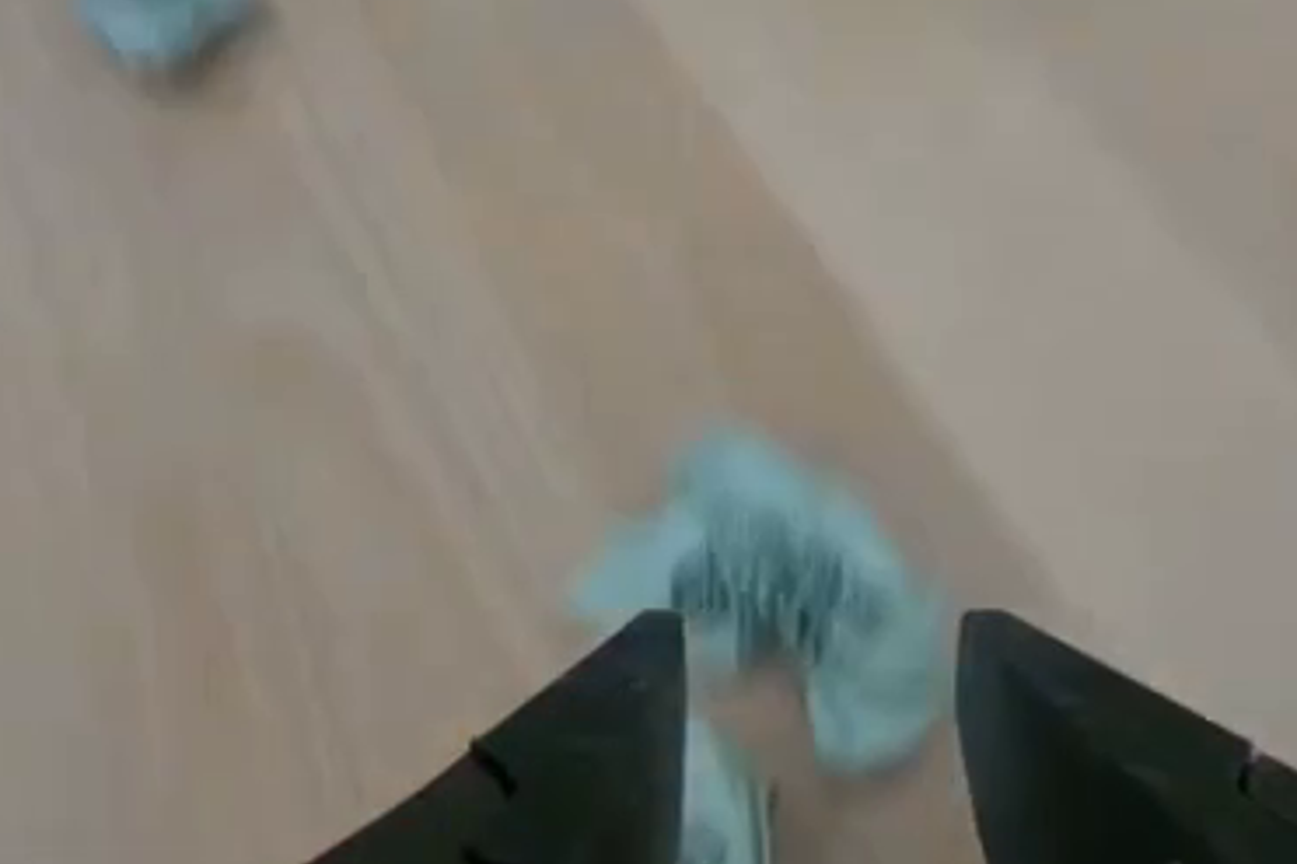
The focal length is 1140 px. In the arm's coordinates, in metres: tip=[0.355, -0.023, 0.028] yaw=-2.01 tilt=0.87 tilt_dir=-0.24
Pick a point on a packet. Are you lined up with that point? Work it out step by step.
Packet: pixel (756, 582)
Spot straight below the gripper: (862, 750)
Error right in the image: about -0.013 m
Error up in the image: about 0.024 m
Image right, in the arm's axes = (cos(yaw), sin(yaw)) = (cos(-2.01), sin(-2.01)) = (-0.425, -0.905)
Image up, in the arm's axes = (-sin(yaw), cos(yaw)) = (0.905, -0.425)
Move = error right * image right + error up * image up = -0.013 * (-0.425, -0.905) + 0.024 * (0.905, -0.425) = (0.027, 0.002) m
Goal = tip + move = (0.355, -0.023) + (0.027, 0.002) = (0.382, -0.021) m
Length of the move = sqrt(0.027^2 + 0.002^2) = 0.027 m
Lined up (within 0.02 m)? 0.027 >= 0.02, so no
